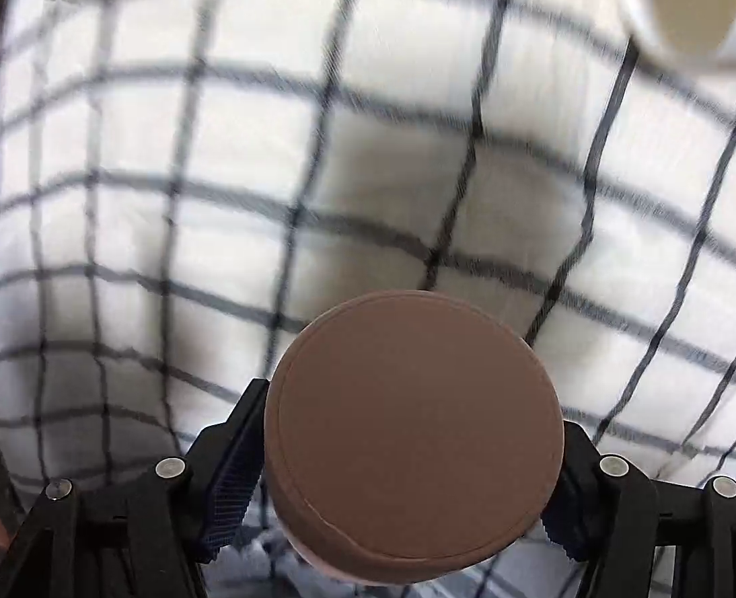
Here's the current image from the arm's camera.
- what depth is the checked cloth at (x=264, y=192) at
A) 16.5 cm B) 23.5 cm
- A
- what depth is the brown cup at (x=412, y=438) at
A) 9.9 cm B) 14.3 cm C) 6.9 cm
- C
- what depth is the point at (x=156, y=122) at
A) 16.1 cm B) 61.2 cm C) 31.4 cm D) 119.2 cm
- A
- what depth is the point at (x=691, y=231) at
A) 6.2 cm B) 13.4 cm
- B
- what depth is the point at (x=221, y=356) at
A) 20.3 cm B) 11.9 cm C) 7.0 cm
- A
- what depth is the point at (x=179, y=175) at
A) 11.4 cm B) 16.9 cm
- B
